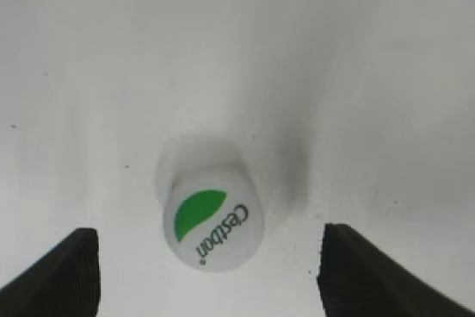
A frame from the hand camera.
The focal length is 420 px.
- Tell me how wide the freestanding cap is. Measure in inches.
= 1.2
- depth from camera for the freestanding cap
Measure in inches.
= 4.8
